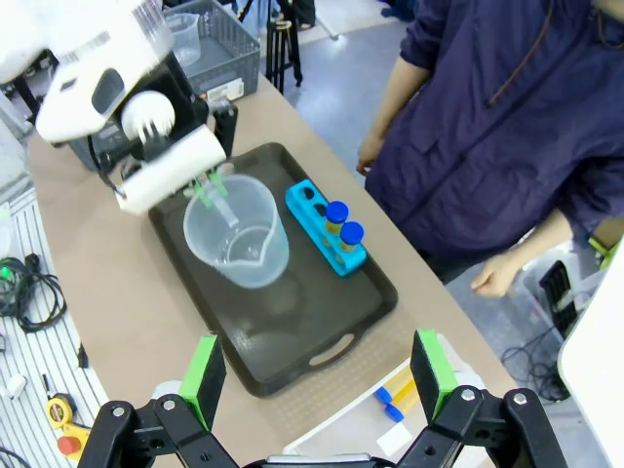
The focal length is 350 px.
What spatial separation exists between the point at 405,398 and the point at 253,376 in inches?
9.41

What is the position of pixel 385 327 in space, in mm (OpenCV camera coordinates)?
(122, 145, 573)

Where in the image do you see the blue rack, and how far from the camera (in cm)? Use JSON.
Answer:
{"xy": [313, 206], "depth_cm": 58.4}

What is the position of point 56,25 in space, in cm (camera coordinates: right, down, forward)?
(-17.5, -14.6, 16.2)

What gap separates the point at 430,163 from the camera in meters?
0.617

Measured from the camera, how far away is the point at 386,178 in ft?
2.425

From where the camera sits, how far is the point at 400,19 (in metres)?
2.557

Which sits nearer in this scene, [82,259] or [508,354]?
[82,259]

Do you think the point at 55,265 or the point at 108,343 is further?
the point at 55,265

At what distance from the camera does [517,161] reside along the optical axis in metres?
0.485

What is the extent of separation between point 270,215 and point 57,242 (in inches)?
19.22

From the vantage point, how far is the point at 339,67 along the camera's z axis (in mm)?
2169

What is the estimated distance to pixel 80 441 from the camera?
49.8 cm

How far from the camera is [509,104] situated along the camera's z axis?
1.474ft

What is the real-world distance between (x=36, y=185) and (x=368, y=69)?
2.124 m

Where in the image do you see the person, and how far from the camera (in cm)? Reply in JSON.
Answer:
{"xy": [508, 127], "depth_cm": 46.8}

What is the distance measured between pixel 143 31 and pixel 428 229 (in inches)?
25.05

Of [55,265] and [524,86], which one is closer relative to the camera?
[524,86]

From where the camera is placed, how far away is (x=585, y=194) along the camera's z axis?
497mm
